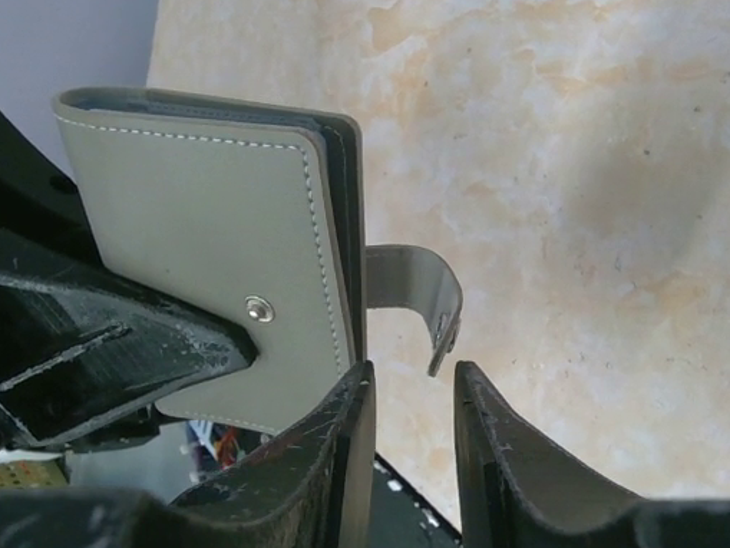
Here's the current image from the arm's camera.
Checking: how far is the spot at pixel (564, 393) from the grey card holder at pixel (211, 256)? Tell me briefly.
Roughly 195 mm in a straight line.
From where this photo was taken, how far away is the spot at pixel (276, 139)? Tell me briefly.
Estimated at 134 mm.
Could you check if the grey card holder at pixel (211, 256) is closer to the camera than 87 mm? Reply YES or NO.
NO
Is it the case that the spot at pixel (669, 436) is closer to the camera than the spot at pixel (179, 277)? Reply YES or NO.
NO
